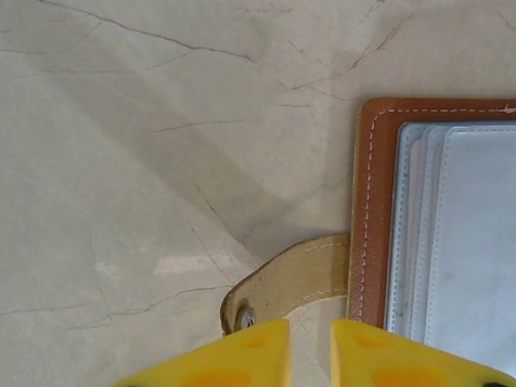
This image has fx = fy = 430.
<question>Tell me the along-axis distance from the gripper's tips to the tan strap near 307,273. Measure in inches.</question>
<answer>1.5 inches</answer>
